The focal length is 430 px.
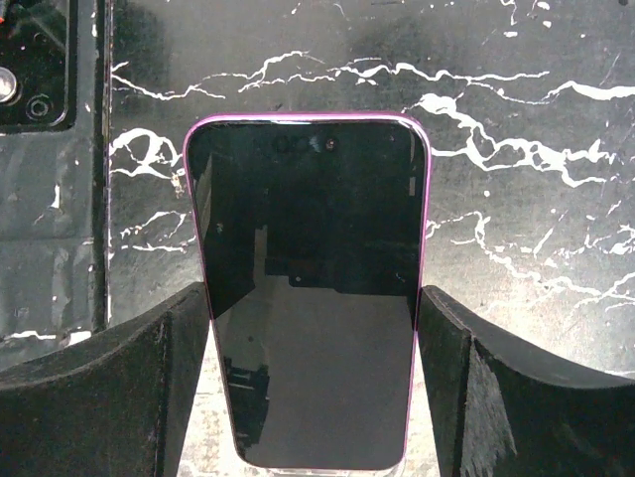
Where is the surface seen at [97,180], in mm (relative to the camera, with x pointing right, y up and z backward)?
(-120, 32, -240)

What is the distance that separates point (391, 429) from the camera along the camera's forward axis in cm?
16.1

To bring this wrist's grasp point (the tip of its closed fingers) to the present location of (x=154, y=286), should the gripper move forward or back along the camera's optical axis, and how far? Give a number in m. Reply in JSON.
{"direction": "forward", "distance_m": 0.082}

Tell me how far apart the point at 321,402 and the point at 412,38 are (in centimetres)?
20.6

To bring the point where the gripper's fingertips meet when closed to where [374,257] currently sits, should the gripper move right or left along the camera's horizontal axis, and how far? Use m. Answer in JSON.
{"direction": "right", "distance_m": 0.019}

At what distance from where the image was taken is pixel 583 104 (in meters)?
0.244

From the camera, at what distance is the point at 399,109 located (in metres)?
0.244

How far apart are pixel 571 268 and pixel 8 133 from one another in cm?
32.2

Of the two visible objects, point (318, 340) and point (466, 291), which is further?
point (466, 291)

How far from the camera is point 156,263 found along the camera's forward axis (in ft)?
0.763

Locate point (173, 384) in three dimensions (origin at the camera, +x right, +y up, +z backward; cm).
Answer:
(-3.7, -3.8, -11.2)

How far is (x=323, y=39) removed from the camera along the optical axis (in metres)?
0.248

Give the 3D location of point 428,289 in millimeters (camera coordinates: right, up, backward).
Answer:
(36, -16, -136)

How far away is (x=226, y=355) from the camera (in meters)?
0.155

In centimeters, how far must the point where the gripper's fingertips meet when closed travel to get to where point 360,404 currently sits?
4.6

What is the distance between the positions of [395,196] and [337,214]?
1.8 cm

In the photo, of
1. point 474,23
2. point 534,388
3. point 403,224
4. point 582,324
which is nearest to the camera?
point 534,388

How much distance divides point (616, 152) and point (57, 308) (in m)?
0.324

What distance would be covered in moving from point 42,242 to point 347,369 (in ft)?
0.607

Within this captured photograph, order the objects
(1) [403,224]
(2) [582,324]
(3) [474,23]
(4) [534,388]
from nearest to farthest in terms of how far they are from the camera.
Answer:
1. (4) [534,388]
2. (1) [403,224]
3. (2) [582,324]
4. (3) [474,23]

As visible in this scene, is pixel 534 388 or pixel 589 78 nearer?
pixel 534 388

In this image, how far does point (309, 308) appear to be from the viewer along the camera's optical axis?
14.5cm

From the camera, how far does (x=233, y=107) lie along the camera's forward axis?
0.243 m

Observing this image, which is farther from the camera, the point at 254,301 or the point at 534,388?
the point at 254,301

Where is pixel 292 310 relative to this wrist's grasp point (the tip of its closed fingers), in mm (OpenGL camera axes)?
(-7, -5, 3)

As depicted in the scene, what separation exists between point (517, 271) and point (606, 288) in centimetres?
5.2

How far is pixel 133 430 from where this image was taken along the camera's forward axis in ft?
0.298
